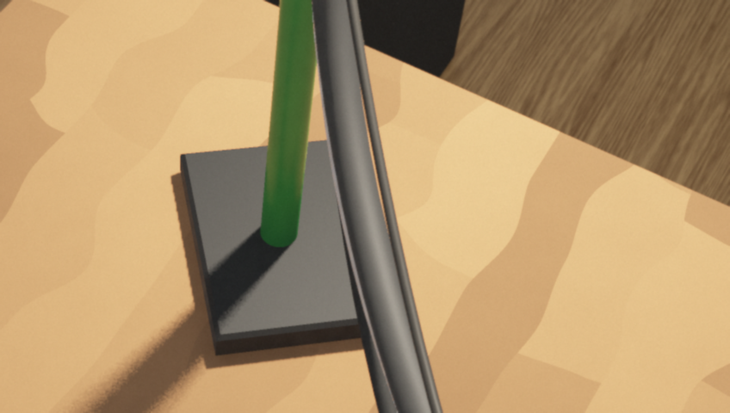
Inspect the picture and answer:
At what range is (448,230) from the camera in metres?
0.79

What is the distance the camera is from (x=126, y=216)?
30.70 inches

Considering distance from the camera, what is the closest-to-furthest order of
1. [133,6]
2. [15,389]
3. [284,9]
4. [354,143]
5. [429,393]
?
[429,393] → [354,143] → [284,9] → [15,389] → [133,6]

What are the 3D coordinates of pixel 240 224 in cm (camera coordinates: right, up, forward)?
(-5.6, -0.8, 76.4)

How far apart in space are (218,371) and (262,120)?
0.15 meters

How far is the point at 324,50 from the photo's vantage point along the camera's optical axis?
594mm

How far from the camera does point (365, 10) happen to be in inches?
75.03

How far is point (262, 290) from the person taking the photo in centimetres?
74.2

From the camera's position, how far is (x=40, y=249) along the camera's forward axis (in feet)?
2.50

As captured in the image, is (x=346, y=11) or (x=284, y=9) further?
(x=284, y=9)

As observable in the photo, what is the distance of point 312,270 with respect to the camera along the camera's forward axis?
752 mm

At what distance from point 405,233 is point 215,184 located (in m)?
0.09

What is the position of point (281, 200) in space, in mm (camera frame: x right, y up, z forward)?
(-36, 3, 733)

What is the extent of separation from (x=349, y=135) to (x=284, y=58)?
9.2 cm

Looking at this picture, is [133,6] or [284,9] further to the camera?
[133,6]

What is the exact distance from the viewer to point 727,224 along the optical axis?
0.81 m

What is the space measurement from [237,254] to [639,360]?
0.18 metres

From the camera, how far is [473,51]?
2163 mm

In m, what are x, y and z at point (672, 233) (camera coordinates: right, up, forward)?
(0.146, -0.013, 0.806)

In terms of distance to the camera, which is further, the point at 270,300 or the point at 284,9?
the point at 270,300

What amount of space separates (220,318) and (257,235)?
4.9 cm

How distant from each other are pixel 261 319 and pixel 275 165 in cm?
6.8

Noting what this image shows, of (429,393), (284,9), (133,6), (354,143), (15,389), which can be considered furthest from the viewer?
(133,6)
